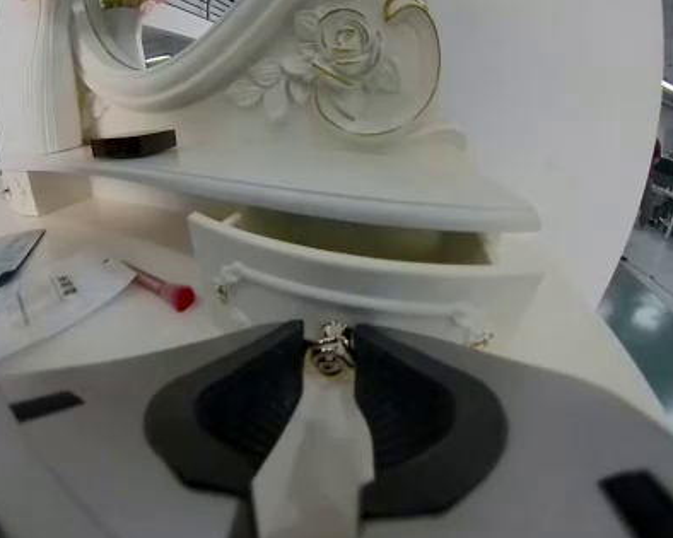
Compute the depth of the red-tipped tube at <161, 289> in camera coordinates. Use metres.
0.174 m
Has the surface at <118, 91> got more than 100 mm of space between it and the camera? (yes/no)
Yes
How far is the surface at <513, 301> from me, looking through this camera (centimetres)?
11.3 cm
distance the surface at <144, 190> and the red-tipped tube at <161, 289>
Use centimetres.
22.2 cm
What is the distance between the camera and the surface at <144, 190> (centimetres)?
30.0 cm
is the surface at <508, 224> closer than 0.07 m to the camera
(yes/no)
No
